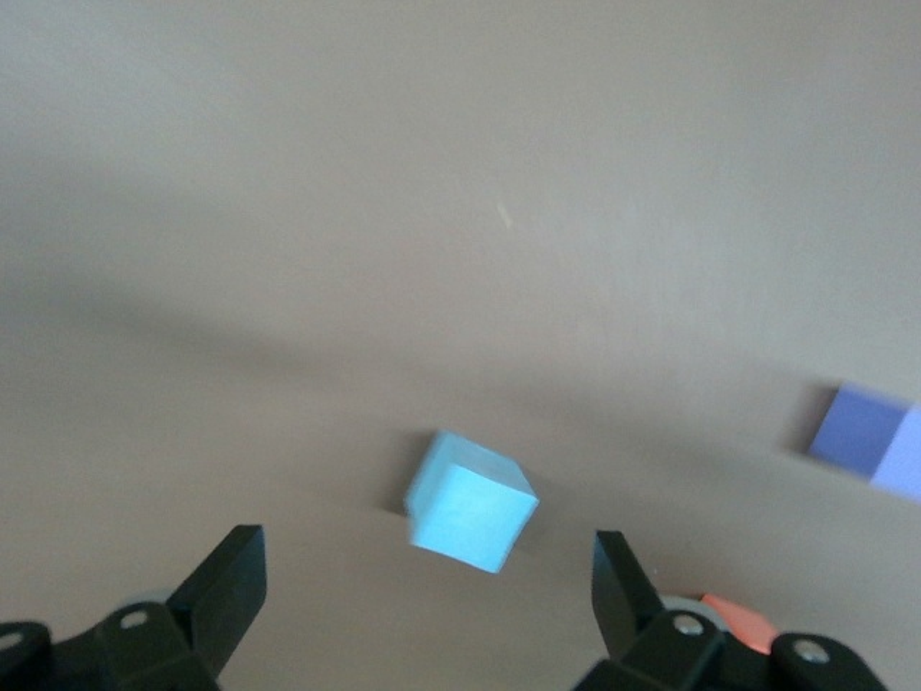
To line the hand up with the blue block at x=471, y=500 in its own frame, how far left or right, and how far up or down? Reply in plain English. To center the blue block at x=471, y=500 on the tool axis, the gripper moves 0.014 metres to the right and 0.043 metres down.
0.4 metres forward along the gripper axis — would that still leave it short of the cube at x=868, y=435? no
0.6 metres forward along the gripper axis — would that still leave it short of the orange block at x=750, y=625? no
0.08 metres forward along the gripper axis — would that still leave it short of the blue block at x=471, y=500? yes
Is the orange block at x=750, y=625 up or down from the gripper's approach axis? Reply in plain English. In the end effector's frame, the vertical direction toward the orange block at x=750, y=625 is down.
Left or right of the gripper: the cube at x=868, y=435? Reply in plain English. Relative to the gripper, the cube at x=868, y=435 is on the right.
